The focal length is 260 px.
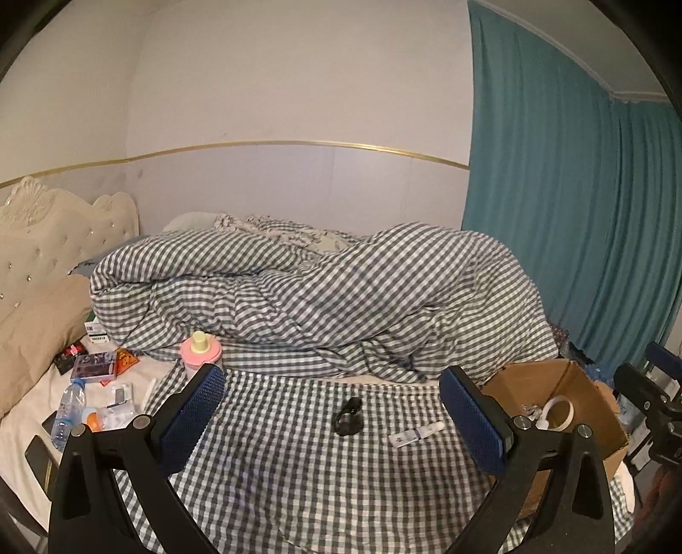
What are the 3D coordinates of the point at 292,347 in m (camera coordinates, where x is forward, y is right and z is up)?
(0.596, -0.089, -0.127)

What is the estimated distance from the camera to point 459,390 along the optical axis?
0.301ft

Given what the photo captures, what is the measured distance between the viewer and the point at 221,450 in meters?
0.380

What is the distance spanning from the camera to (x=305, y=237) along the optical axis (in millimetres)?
808

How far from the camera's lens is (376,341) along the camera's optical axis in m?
0.588

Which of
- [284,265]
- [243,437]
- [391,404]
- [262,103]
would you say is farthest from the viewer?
[262,103]

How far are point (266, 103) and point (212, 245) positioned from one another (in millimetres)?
990

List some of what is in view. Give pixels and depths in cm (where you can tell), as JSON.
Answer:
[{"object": "pink bottle", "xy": [200, 352], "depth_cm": 44.4}, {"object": "water bottle", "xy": [66, 414]}, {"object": "headboard", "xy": [47, 239]}, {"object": "white tube", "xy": [416, 435], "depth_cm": 43.6}, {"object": "heaped checked duvet", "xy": [324, 294], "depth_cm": 51.4}]

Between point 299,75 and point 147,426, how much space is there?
1.484m

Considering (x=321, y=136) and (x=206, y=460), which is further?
(x=321, y=136)

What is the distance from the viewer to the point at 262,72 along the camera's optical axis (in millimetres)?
984

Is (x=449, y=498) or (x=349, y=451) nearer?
(x=449, y=498)

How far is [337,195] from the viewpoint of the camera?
1.268m

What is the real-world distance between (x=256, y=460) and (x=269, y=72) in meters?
1.570

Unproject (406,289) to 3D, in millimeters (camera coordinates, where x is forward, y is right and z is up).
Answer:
(514, 152, 5)

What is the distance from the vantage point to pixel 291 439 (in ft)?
1.415

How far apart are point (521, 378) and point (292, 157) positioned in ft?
4.256

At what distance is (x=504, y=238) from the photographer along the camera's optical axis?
1357 mm
